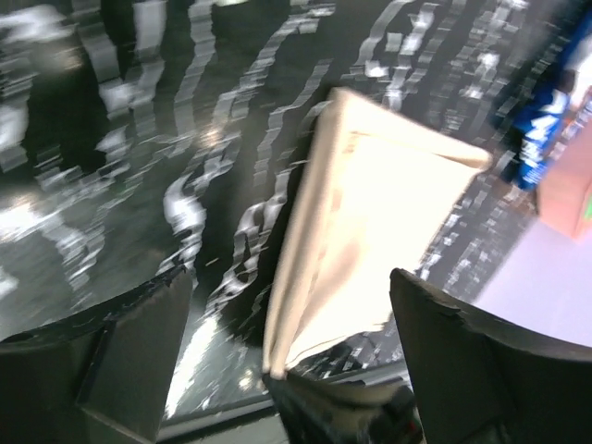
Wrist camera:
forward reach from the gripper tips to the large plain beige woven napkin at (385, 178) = 14.2 cm
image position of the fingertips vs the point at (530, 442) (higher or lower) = Higher
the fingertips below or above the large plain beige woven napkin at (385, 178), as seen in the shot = Below
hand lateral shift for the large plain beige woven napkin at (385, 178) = Right 7.4 cm
